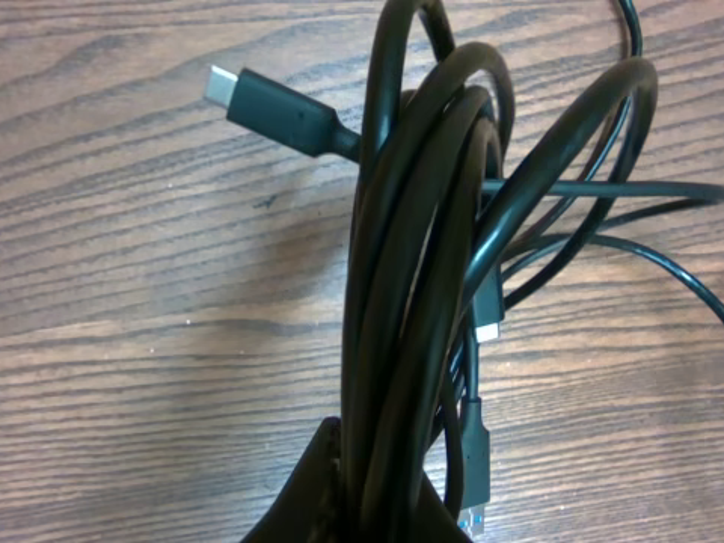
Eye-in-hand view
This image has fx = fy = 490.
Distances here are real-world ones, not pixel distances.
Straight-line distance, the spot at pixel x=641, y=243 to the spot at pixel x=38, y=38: 0.282 m.
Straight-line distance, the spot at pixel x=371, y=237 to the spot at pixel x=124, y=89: 0.185 m.
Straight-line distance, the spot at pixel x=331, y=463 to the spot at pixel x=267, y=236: 0.151 m.
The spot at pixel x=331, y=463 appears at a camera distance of 0.073 m.
